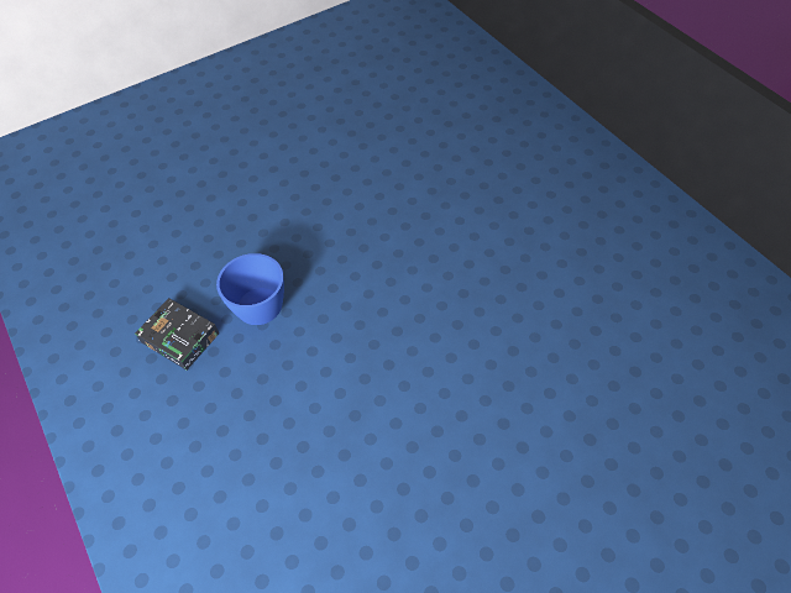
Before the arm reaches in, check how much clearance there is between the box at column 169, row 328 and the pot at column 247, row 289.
Approximately 3.2cm.
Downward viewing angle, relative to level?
Approximately 56 deg.
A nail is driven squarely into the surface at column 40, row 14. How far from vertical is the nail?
Approximately 90 deg.
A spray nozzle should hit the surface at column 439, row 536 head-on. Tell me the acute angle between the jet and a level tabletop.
Approximately 90 deg.
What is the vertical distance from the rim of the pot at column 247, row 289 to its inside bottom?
Approximately 6.9cm.
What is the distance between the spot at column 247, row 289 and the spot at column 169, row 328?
Approximately 13.6cm.
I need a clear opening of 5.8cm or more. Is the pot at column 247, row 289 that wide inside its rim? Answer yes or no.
Yes.
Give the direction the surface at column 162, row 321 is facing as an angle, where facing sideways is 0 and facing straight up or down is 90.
Approximately 90 deg.
